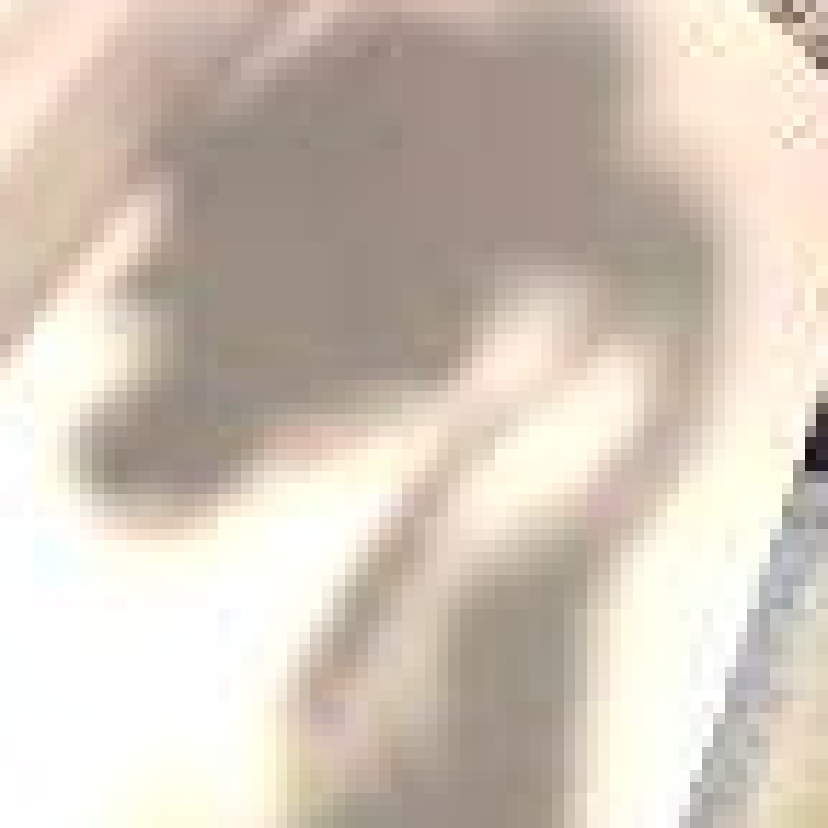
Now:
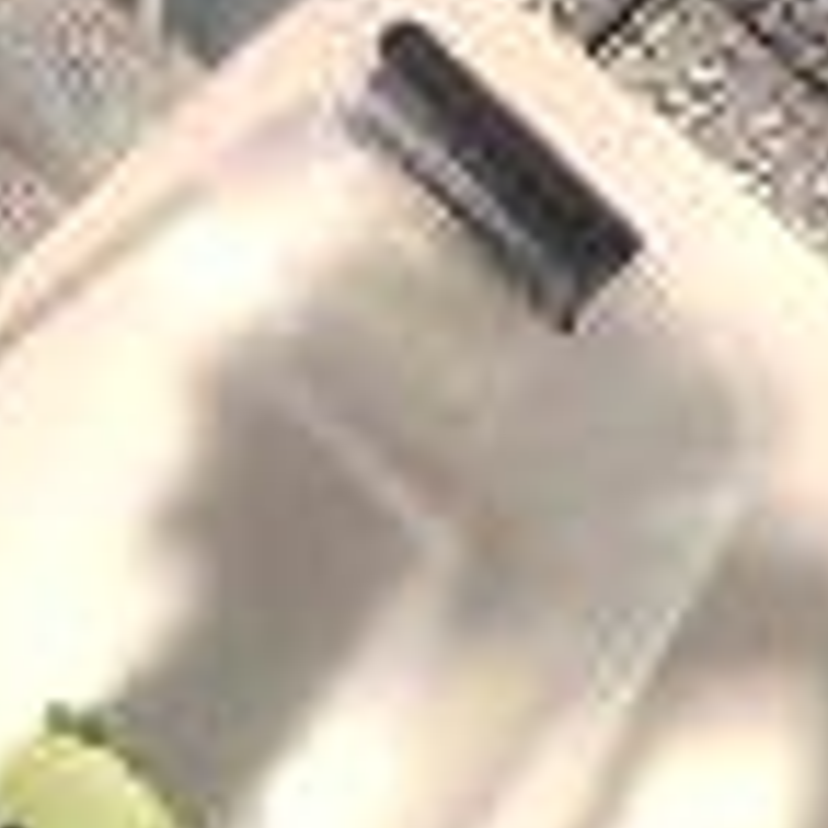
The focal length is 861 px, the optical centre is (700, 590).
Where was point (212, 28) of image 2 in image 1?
out of view
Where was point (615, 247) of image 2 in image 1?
out of view
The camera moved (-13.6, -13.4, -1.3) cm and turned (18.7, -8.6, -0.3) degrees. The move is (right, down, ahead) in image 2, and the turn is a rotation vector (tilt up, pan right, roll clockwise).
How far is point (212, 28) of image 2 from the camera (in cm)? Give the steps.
In image 1: out of view, so can't triangulate
Depth by eye ≈ 25.7 cm
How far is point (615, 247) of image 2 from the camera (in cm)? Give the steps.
In image 1: out of view, so can't triangulate
Depth by eye ≈ 28.5 cm
